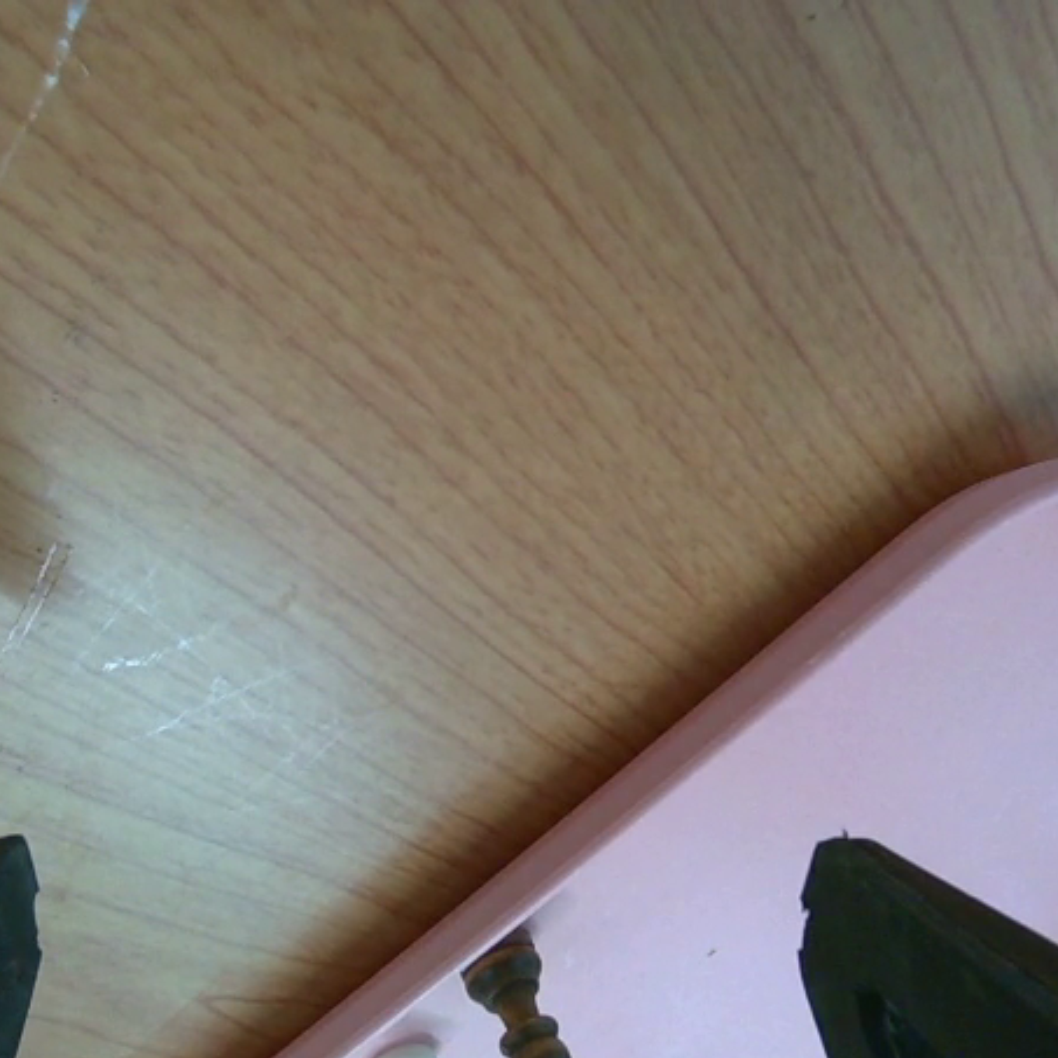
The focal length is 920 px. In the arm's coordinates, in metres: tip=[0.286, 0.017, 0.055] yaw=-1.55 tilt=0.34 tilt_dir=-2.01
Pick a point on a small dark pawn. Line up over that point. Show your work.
Small dark pawn: at (503, 979)
Where the gripper would land: (327, 645)
Gap right in the picture ≈ 0.026 m
Gap up in the picture ≈ -0.079 m
Picture right, in the arm's axes = (cos(yaw), sin(yaw)) = (cos(-1.55), sin(-1.55)) = (0.021, -1.000)
Picture up, in the arm's axes = (-sin(yaw), cos(yaw)) = (1.000, 0.021)
Move = gap right · picture right + gap up · picture up = 0.026 · (0.021, -1.000) + (-0.079) · (1.000, 0.021) = (-0.078, -0.028) m
Goal = tip + move = (0.286, 0.017) + (-0.078, -0.028) = (0.208, -0.011) m
Distance to move = √((-0.078)² + (-0.028)²) = 0.083 m
Lined up before moving (within 0.02 m)? 0.083 ≥ 0.02, so no
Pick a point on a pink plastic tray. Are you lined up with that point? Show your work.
Pink plastic tray: at (965, 713)
Where the gripper would land: (327, 645)
Gap right in the picture ≈ 0.127 m
Gap up in the picture ≈ -0.046 m
Picture right, in the arm's axes = (cos(yaw), sin(yaw)) = (cos(-1.55), sin(-1.55)) = (0.021, -1.000)
Picture up, in the arm's axes = (-sin(yaw), cos(yaw)) = (1.000, 0.021)
Move = gap right · picture right + gap up · picture up = 0.127 · (0.021, -1.000) + (-0.046) · (1.000, 0.021) = (-0.043, -0.128) m
Goal = tip + move = (0.286, 0.017) + (-0.043, -0.128) = (0.243, -0.111) m
Distance to move = √((-0.043)² + (-0.128)²) = 0.135 m
Lined up (within 0.02 m)? 0.135 ≥ 0.02, so no
